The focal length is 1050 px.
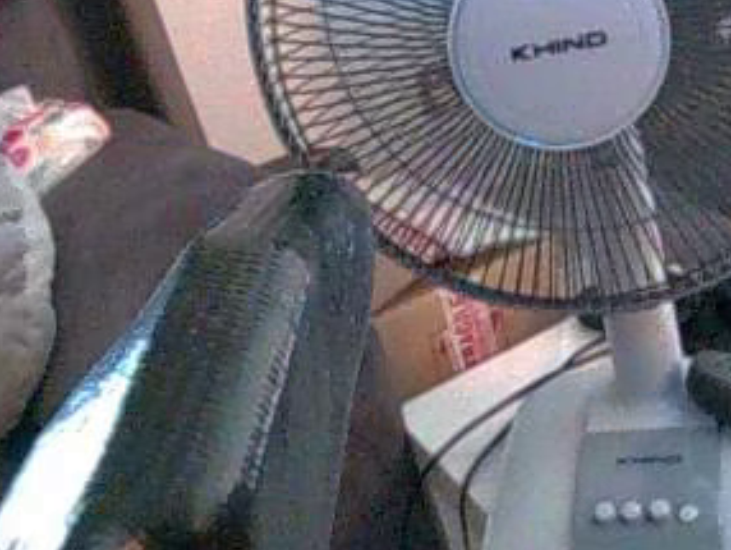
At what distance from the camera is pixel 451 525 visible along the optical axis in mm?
918

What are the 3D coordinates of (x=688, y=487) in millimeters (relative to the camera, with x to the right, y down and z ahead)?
(219, 143, 695)

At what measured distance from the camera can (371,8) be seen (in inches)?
22.31

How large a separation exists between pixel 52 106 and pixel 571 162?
0.75m

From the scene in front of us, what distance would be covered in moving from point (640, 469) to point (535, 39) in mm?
367

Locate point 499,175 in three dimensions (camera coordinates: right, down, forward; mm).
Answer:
(75, -56, 566)

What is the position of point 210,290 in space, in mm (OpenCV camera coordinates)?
(-11, 1, 75)

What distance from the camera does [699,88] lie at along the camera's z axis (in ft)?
1.75

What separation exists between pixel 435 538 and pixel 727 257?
0.48 meters

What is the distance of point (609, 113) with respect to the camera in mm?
474

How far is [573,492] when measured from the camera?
28.66 inches

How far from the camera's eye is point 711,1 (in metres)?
0.51

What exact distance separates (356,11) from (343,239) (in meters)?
0.50

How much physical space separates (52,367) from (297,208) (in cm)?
79.3

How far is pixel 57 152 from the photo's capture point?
1097 mm

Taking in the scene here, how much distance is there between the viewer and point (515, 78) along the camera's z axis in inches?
18.78

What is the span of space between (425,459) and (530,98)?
49.7 cm

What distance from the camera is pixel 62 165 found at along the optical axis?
3.581 feet
